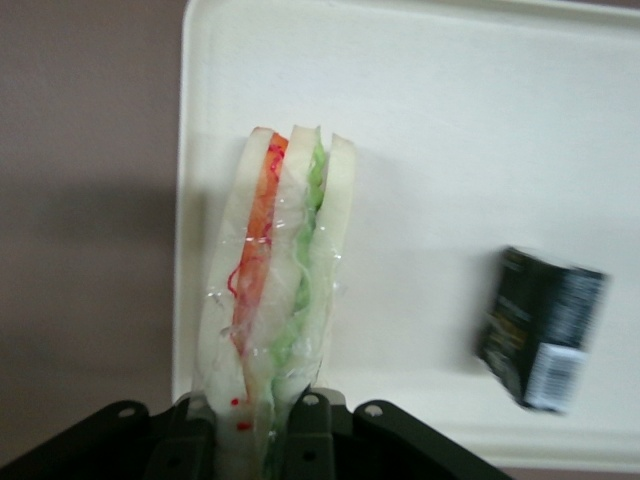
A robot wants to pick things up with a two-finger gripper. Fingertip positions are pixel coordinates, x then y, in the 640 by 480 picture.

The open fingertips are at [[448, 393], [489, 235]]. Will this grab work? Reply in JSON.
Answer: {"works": false, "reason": "misses"}

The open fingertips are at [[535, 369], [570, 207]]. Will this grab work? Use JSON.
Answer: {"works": false, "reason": "finger_hits_object"}

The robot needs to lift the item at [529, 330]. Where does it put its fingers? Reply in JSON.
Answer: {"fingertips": [[500, 396], [555, 245]]}

